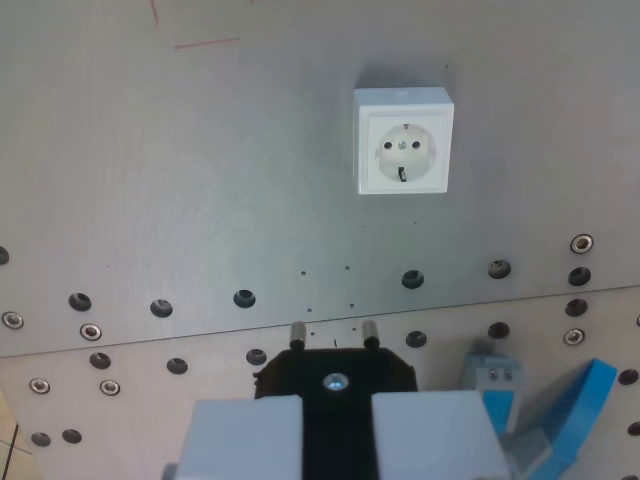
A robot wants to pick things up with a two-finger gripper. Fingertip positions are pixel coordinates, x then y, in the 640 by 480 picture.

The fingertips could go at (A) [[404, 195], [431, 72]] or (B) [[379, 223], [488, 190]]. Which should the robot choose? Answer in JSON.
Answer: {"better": "A", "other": "misses"}

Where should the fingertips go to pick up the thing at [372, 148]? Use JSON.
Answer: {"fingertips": [[340, 137], [460, 137]]}

